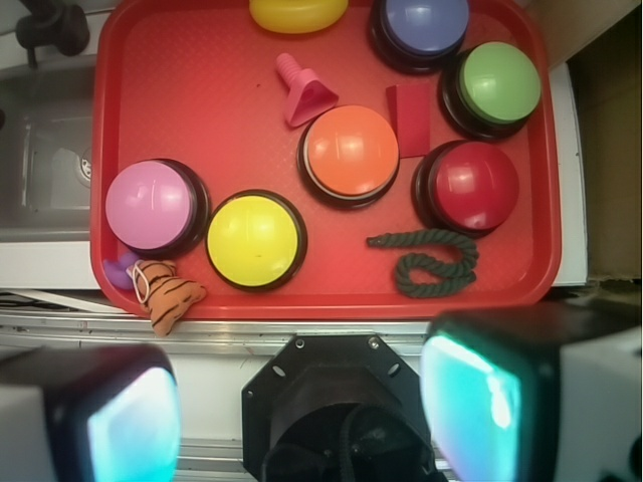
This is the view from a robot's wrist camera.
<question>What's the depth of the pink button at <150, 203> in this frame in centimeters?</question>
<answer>Close to 26.0 centimetres.</answer>
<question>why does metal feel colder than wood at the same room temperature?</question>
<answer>metal conducts heat away from your skin faster than wood does.</answer>
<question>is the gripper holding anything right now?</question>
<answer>no, it doesn't look like it's holding anything.</answer>
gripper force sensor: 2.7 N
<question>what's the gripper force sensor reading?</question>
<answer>it's reading 2.7 N.</answer>
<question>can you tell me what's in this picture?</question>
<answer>it's a view from above of several colourful round buttons and a few small toys, including a dark green rope, with parts of a gripper at the bottom.</answer>
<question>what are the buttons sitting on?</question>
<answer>they're on a red plastic tray.</answer>
